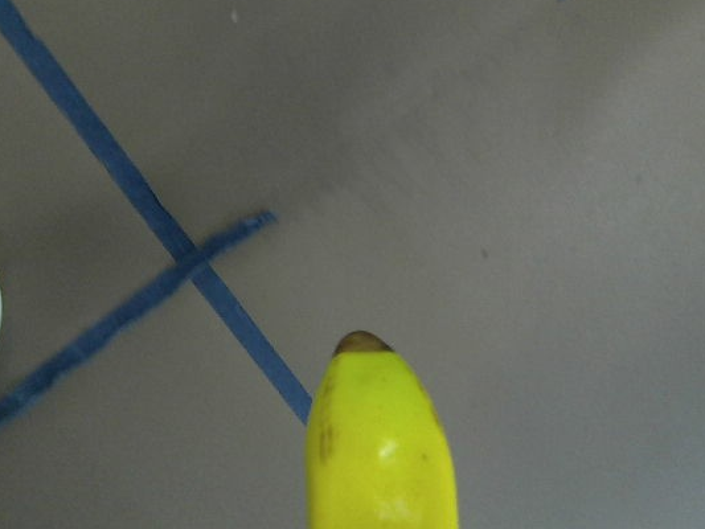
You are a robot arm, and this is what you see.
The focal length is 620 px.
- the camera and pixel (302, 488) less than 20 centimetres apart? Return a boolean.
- false
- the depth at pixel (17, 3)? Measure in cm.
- 21.6 centimetres
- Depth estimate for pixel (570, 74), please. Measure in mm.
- 303 millimetres
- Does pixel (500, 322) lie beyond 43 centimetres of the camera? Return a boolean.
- false
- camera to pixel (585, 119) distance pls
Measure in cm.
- 31.1 centimetres
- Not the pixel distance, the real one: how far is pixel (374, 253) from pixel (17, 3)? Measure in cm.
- 17.1 centimetres
